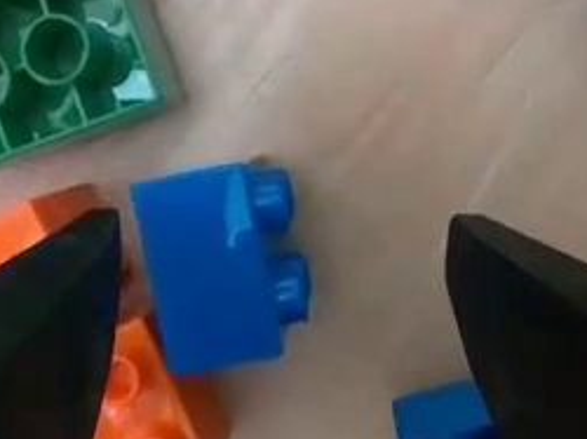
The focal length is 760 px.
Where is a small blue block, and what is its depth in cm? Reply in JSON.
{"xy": [217, 268], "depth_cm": 12.8}
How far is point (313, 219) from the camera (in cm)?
15.2
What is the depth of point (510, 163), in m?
0.145
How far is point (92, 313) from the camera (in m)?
0.089
